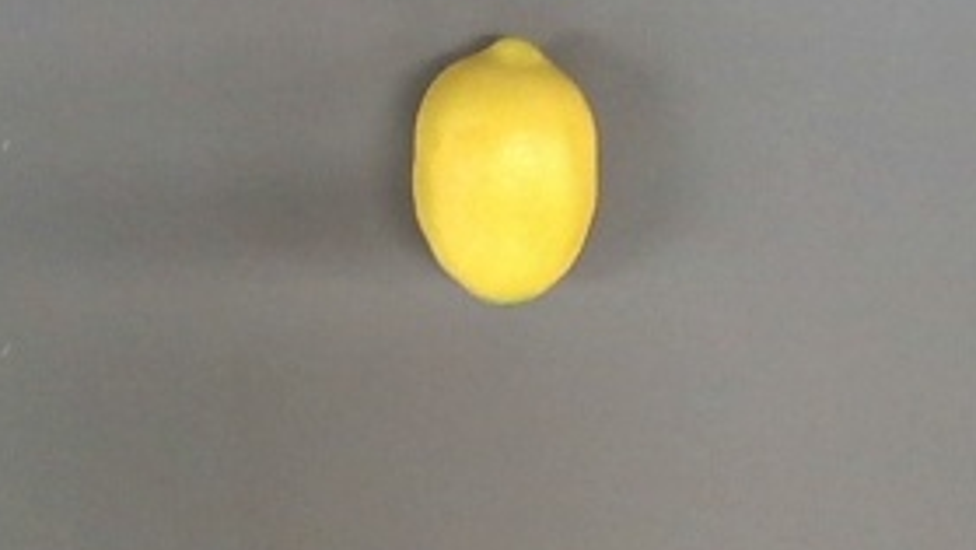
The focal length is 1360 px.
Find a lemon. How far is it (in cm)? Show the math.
Location: (508, 131)
Edges: (505, 40), (505, 303)
Span in the image = 303 - 40 = 263 px
Actual span ~ 8.9 cm
Distance = focal length * actual span / span in the image = 1360 * 8.9 / 263 = 46.0 cm
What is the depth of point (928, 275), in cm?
50.5
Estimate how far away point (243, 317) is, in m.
0.52
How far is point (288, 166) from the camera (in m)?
0.50
